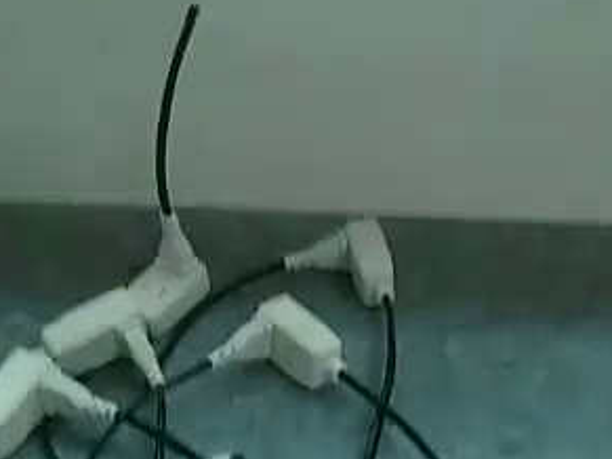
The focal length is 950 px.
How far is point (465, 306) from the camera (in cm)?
53.8
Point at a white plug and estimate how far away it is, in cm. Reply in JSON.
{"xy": [284, 333], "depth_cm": 47.8}
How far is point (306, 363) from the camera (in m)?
0.47
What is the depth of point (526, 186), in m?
0.59
